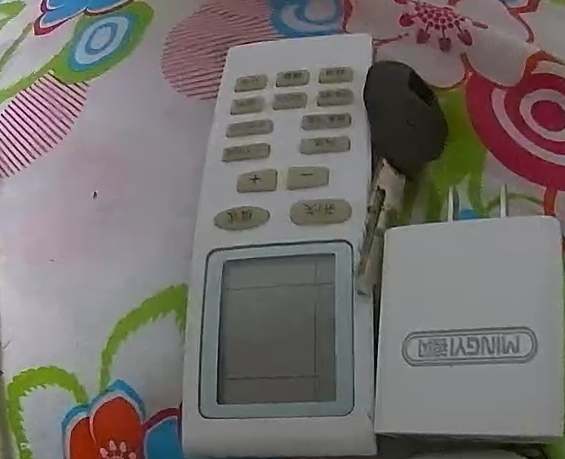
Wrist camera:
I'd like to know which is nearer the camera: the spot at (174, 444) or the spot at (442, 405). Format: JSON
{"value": "spot at (442, 405)"}
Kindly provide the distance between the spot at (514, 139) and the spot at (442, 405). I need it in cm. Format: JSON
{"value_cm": 9.0}
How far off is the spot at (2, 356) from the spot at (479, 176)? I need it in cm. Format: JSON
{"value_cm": 16.2}
